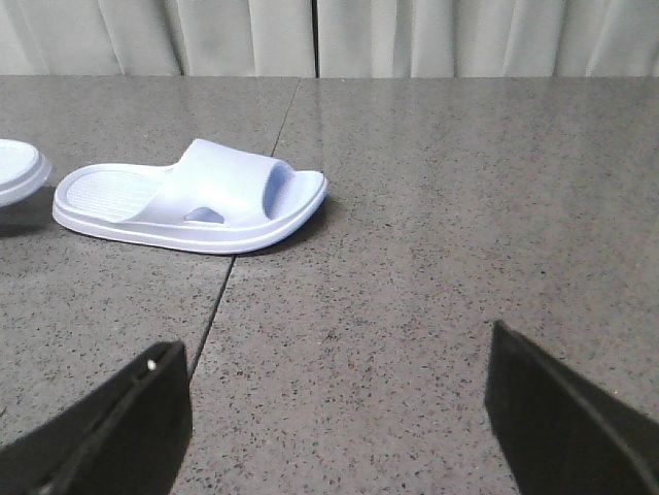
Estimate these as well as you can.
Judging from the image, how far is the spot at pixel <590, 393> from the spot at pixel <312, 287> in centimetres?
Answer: 29.7 cm
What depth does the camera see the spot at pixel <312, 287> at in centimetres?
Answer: 37.6 cm
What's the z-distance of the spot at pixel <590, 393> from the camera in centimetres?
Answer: 8.5 cm
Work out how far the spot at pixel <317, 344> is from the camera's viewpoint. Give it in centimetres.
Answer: 33.2 cm
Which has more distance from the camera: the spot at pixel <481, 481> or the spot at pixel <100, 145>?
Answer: the spot at pixel <100, 145>
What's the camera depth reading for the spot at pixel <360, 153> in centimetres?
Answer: 54.2 cm
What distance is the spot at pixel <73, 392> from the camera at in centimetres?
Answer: 31.0 cm
